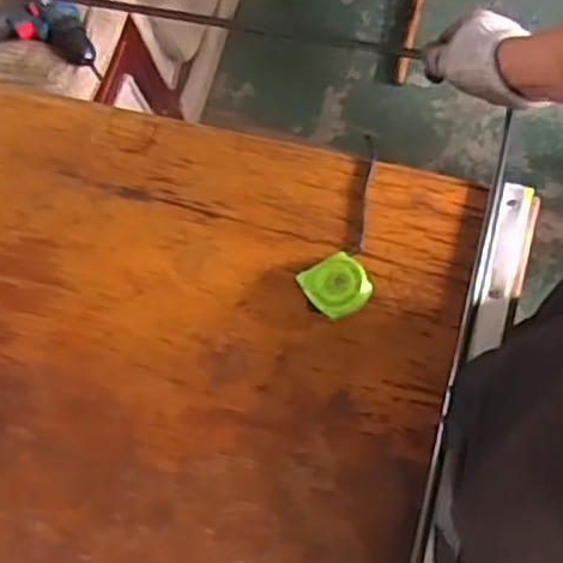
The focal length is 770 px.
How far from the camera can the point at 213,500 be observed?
0.70 metres

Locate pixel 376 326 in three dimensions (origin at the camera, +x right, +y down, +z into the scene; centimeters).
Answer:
(9.2, 4.2, 72.5)

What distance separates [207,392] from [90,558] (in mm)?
178

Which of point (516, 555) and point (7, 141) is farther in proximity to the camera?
point (7, 141)

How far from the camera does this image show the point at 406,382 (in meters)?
0.71

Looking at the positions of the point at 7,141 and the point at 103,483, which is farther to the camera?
the point at 7,141

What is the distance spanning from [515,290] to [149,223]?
14.46 inches

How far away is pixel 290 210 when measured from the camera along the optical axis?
769mm

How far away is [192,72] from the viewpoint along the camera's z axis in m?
1.50

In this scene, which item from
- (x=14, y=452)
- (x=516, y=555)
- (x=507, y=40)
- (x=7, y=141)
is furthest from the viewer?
(x=7, y=141)

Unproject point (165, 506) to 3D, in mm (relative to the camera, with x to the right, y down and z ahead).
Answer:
(-103, 204, 705)

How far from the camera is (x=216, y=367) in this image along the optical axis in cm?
73.3

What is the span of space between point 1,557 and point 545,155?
51.25 inches

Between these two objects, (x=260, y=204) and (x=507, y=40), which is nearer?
(x=507, y=40)

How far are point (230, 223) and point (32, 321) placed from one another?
8.50 inches

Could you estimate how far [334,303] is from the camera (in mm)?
698

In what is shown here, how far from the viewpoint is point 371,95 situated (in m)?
1.62

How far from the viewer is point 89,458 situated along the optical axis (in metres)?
0.73

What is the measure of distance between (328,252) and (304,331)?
8.2 cm

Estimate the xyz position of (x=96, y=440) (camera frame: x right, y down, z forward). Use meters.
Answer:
(-0.172, 0.149, 0.734)

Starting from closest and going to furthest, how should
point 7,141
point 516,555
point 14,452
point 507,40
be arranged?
1. point 516,555
2. point 507,40
3. point 14,452
4. point 7,141

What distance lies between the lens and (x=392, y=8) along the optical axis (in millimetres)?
1716

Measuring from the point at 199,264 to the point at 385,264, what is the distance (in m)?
0.18
